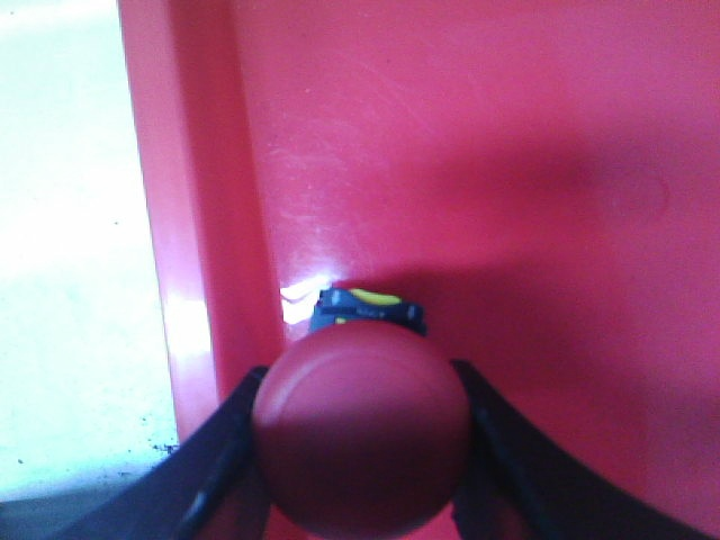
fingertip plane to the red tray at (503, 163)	0.073 meters
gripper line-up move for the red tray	0.042 meters right; 0.038 meters up
